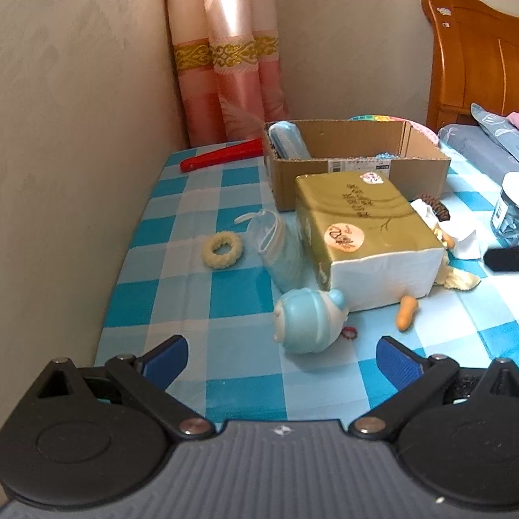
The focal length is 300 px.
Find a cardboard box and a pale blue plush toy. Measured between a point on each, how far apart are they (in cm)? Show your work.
Cardboard box: at (370, 247), depth: about 20.5 cm
Pale blue plush toy: at (308, 317), depth: about 18.7 cm
Gap across the image: about 6.5 cm
Depth gap = 20.5 - 18.7 = 1.8 cm
Straight-line distance = sqrt(gap across the image^2 + depth gap^2) = sqrt(6.5^2 + 1.8^2) = 6.7 cm
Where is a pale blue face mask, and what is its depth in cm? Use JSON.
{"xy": [273, 238], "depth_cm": 22.9}
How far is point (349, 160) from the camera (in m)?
0.304
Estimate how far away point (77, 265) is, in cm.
21.6
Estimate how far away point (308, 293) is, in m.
0.198
